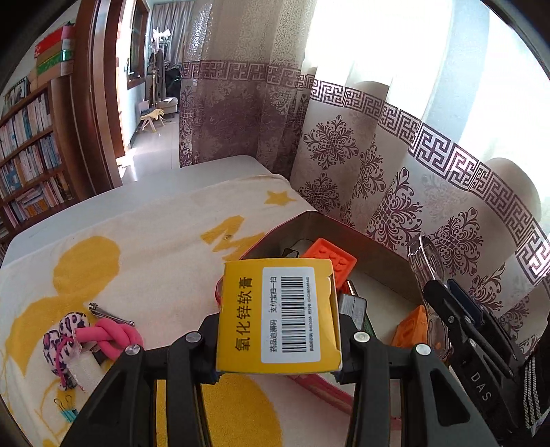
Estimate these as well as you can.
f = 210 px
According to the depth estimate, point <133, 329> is 18 cm from the camera.
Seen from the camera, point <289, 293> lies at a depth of 8 cm.
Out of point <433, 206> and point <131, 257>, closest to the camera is point <433, 206>.
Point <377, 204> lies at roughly 36 cm from the camera.
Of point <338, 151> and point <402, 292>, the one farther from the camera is point <338, 151>.
